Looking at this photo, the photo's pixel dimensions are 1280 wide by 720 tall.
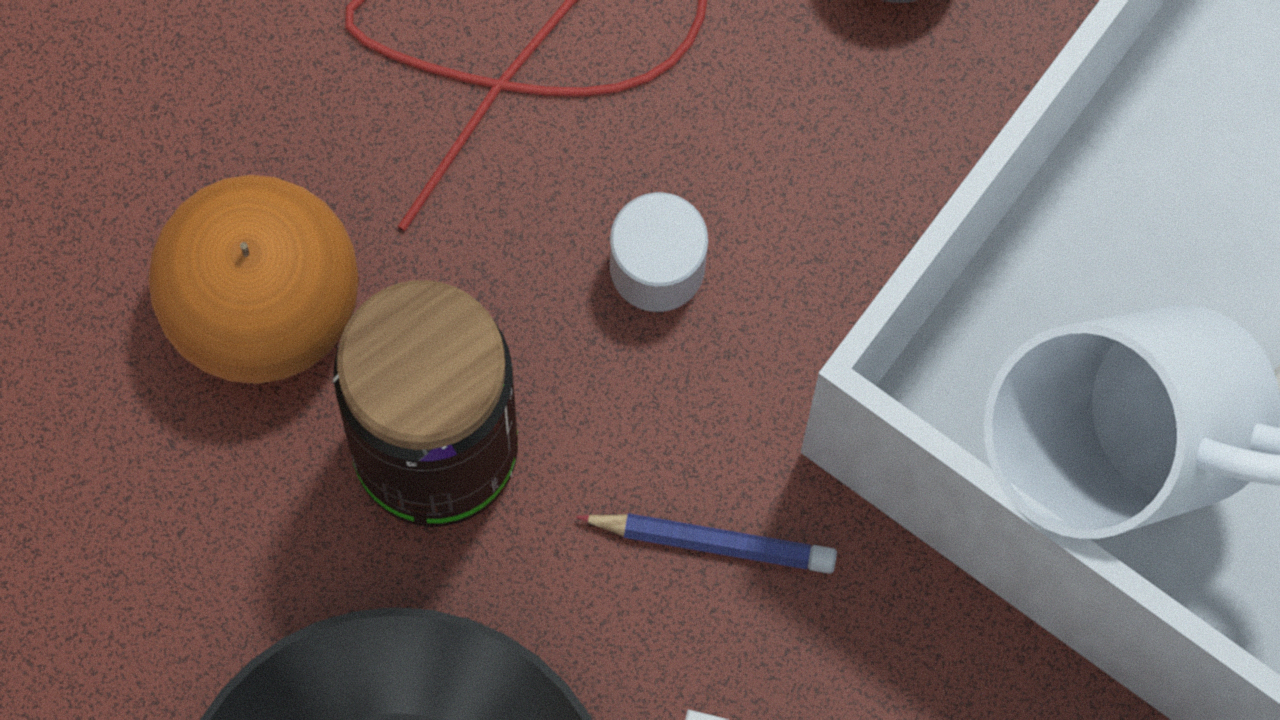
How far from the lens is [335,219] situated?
1.44m

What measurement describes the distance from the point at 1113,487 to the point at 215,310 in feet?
1.05

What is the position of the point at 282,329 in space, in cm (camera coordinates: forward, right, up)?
(142.1, -12.6, 1.1)

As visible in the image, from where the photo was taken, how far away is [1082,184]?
1496 mm

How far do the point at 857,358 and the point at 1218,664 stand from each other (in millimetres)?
157

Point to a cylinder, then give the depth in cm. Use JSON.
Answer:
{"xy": [658, 251], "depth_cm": 145.2}

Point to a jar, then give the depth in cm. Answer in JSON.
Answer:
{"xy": [427, 403], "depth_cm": 133.8}

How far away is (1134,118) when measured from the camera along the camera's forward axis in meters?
1.50

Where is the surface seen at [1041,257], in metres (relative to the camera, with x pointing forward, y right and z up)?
(1.489, 0.148, 0.038)

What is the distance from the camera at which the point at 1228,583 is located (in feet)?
4.79

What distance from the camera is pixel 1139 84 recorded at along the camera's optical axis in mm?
1506

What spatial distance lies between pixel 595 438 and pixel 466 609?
0.08 meters

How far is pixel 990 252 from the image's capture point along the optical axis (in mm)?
1489

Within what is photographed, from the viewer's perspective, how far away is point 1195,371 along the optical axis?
133.8cm

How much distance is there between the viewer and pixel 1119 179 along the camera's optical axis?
1497mm

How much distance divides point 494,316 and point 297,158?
0.10 m
